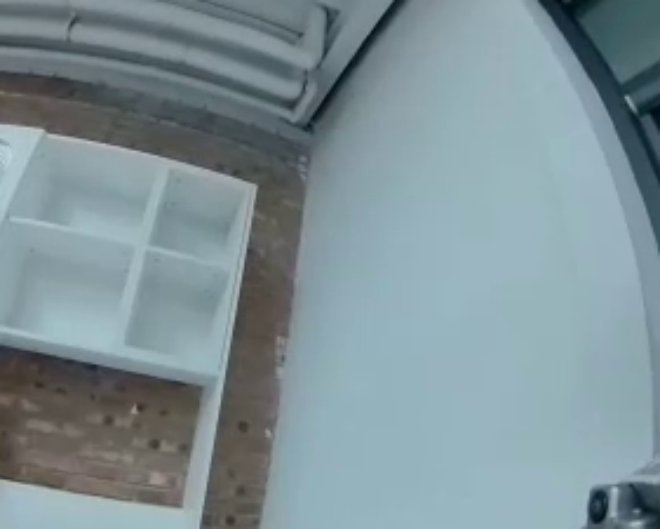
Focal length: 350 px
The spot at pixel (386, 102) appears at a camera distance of 1.368m.
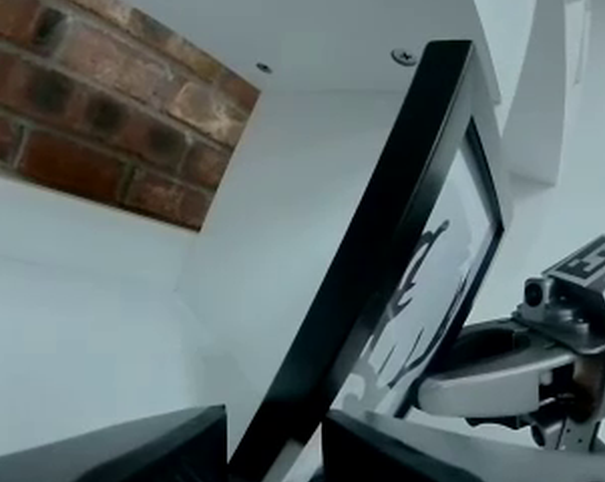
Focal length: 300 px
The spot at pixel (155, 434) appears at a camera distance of 0.062m.
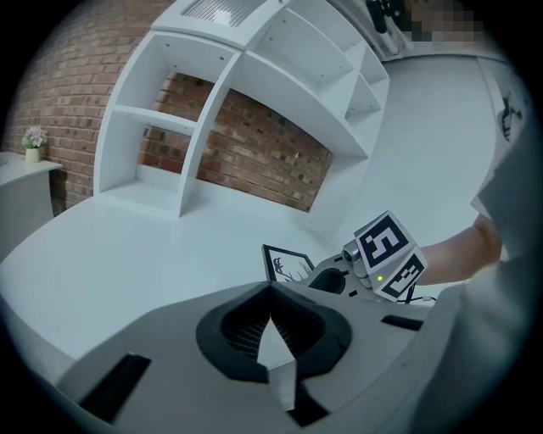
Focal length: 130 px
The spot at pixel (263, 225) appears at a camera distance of 0.533m.
